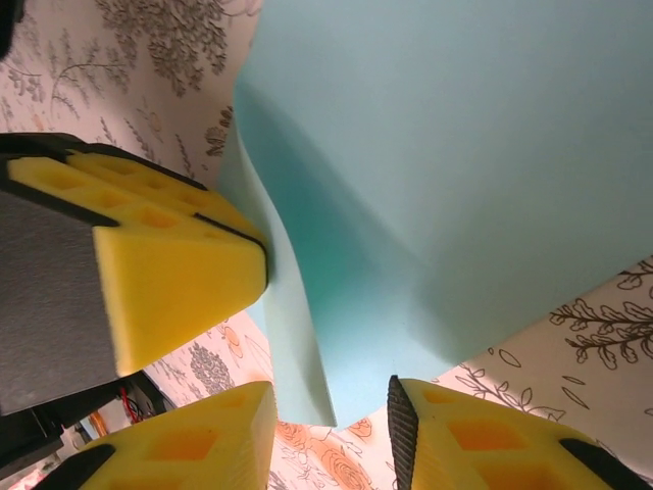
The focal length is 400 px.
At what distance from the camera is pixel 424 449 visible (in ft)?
0.215

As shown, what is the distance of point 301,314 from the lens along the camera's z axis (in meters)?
0.133

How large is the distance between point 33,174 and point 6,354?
4.1 cm

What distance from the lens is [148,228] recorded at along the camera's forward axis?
87 mm

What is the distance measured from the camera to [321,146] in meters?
0.102

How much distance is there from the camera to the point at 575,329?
76 millimetres

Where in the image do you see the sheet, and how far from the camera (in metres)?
(459,153), 0.078 metres

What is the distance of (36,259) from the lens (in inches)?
3.16

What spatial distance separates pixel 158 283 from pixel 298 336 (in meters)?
0.062

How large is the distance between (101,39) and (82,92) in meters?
0.048

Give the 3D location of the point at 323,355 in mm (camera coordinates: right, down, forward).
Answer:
(-2, 38, 136)

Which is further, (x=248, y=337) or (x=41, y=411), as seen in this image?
(x=41, y=411)

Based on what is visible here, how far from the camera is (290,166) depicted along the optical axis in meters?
0.113

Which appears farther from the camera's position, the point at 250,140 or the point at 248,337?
the point at 248,337

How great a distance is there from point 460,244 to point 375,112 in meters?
0.034

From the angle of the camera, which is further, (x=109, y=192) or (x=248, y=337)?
(x=248, y=337)

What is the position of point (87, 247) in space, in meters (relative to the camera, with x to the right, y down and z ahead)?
(-0.049, 0.001, 0.079)

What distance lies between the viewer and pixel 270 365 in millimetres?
173
